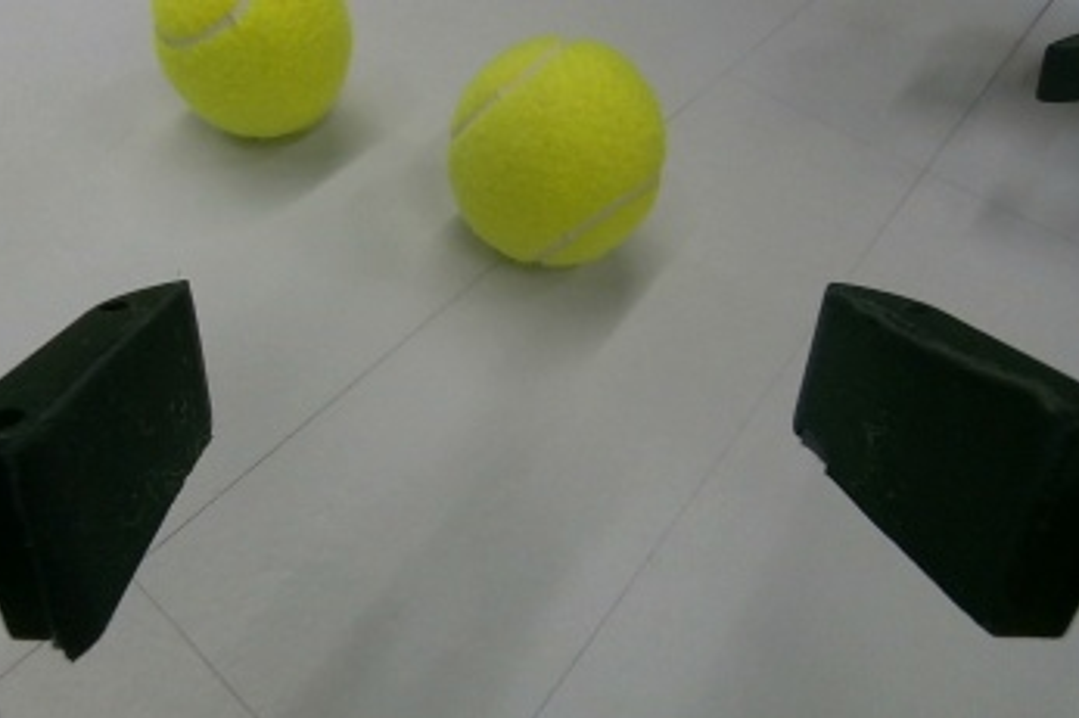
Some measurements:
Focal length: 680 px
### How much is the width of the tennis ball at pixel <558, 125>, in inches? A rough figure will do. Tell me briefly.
About 2 inches, judging by the image.

